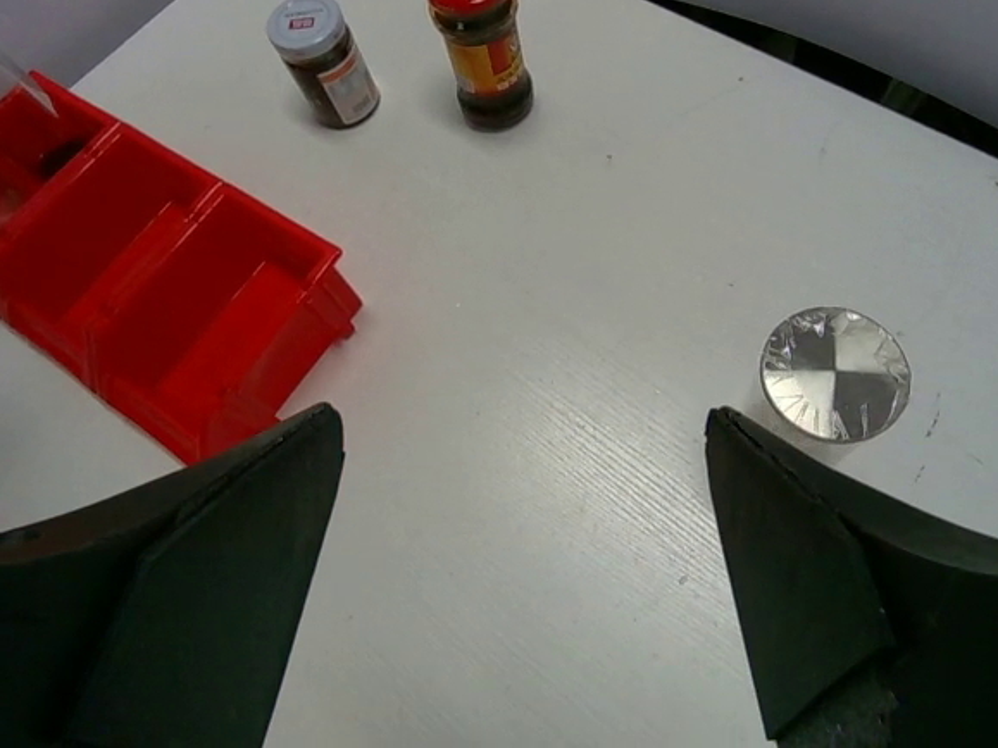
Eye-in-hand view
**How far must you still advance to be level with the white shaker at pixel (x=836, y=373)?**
Looks like 109 mm.

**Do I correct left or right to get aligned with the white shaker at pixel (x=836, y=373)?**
Hmm, right.

